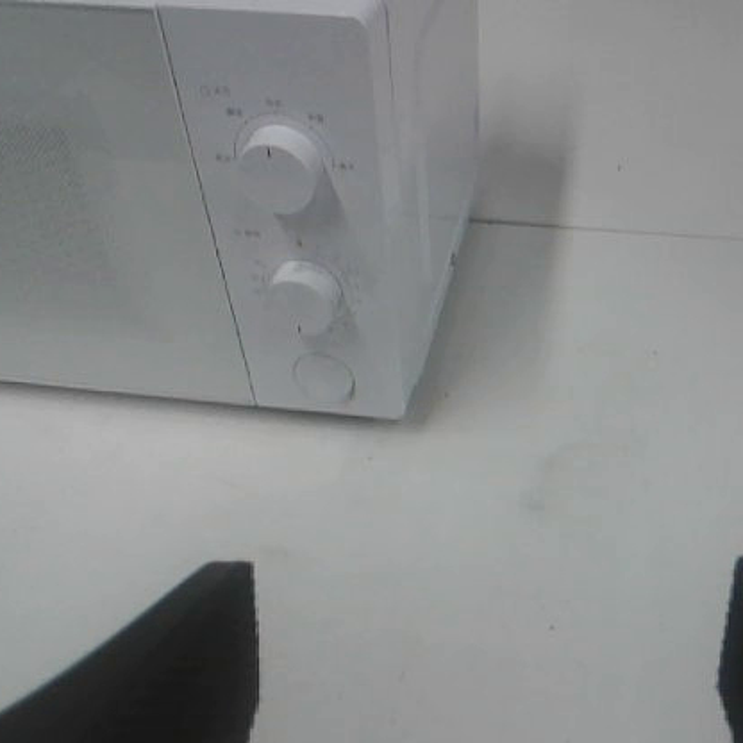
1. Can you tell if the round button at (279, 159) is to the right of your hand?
no
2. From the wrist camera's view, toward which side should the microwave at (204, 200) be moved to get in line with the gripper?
right
